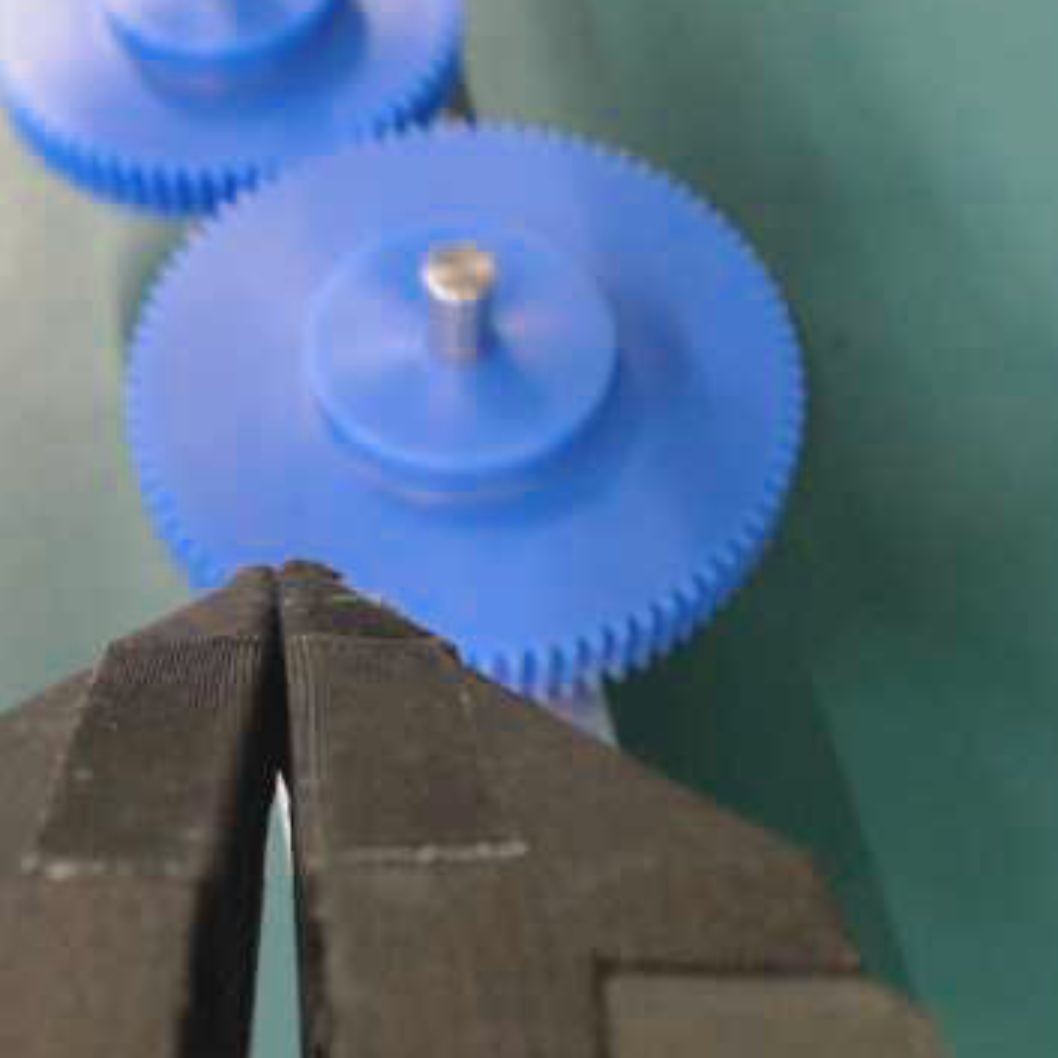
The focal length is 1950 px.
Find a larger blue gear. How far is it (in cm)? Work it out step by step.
Position in the image: (561, 496)
Edges: (153, 288), (786, 491)
Apparent size = √((786 - 153)² + (491 - 288)²) = 665 px
True size ≈ 11.9 cm
Distance = focal length × true size / apparent size = 1950 × 11.9 / 665 = 34.9 cm
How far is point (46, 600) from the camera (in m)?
0.388
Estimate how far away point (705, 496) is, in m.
0.328
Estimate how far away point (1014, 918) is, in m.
0.339
